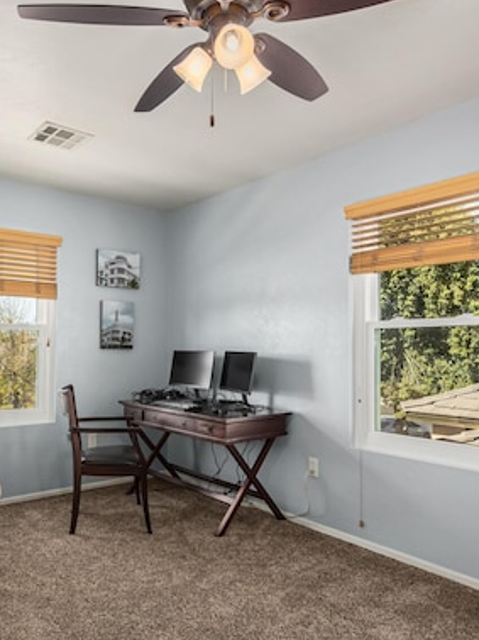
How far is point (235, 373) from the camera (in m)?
3.90
